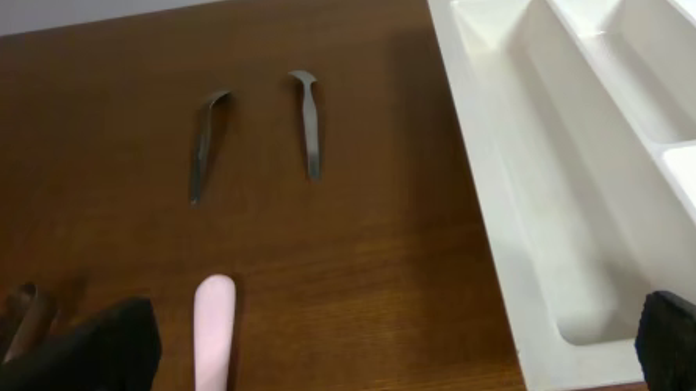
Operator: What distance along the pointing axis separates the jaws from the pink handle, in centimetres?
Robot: about 14 centimetres
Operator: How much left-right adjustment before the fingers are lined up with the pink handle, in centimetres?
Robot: left 10 centimetres
